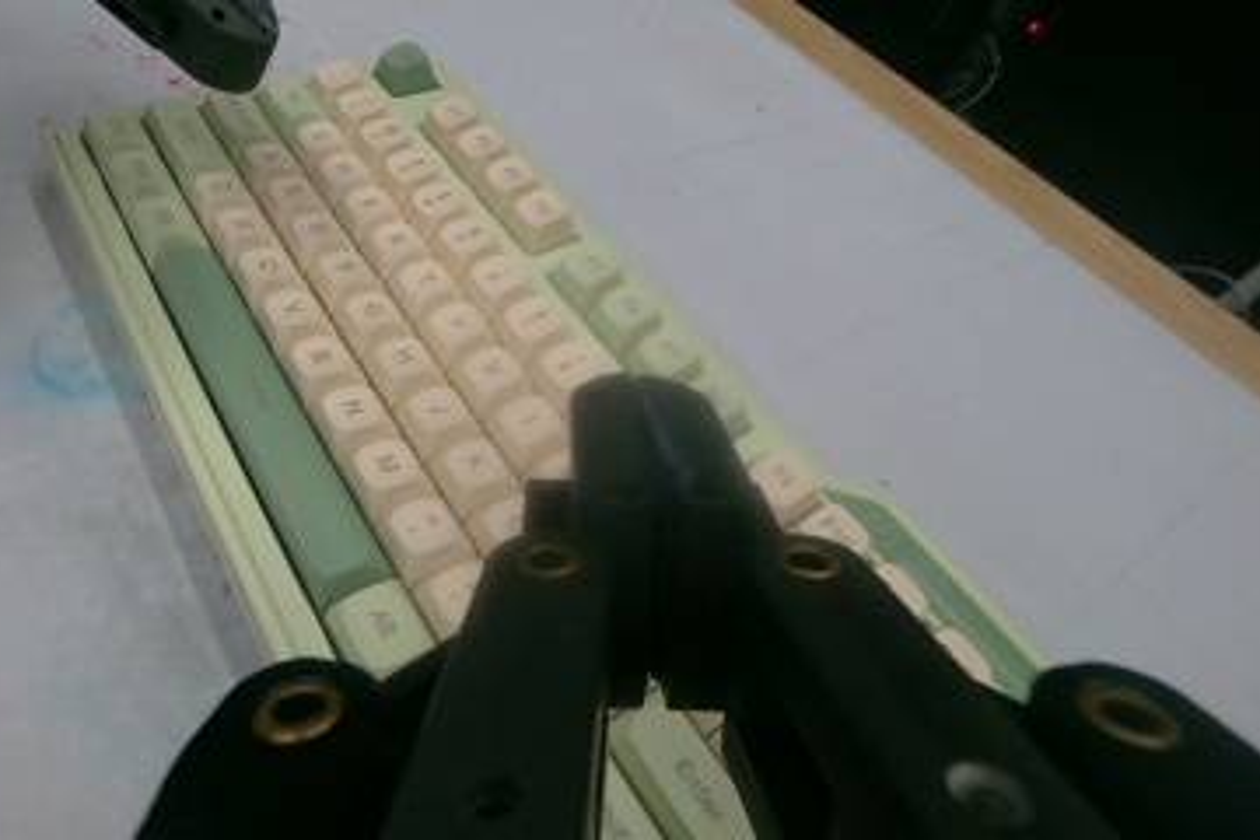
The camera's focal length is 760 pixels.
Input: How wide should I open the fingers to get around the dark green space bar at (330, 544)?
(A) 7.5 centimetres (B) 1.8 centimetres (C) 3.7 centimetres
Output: B
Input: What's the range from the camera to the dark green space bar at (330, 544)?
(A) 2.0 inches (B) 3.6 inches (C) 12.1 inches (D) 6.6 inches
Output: D
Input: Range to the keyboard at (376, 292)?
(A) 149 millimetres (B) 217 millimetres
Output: B
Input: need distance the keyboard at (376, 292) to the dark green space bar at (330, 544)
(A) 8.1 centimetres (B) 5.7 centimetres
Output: A
